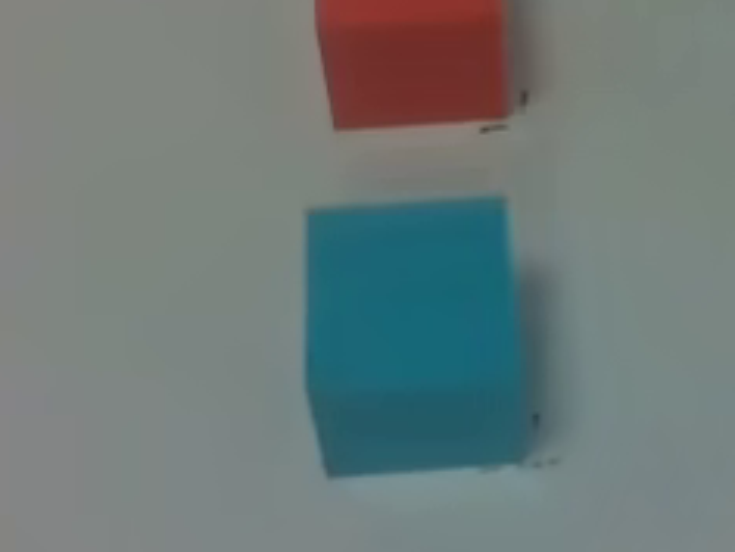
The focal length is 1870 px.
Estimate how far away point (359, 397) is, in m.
0.355
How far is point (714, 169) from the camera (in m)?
0.425
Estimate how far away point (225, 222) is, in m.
0.418
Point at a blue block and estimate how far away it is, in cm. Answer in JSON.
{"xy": [415, 322], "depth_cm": 35.9}
